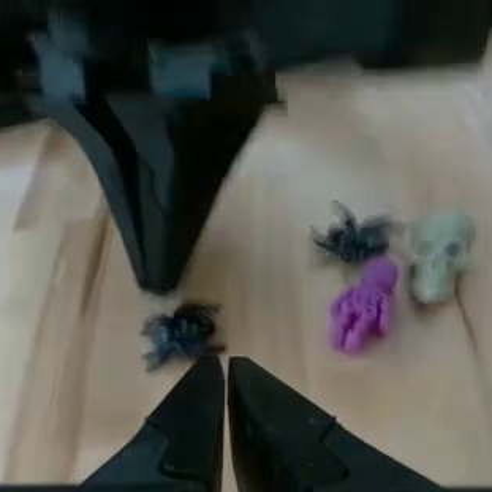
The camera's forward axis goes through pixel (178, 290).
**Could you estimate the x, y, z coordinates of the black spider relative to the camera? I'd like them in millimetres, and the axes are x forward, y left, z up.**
(182, 0, -14)

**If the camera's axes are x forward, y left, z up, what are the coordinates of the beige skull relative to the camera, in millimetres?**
(160, -82, 12)

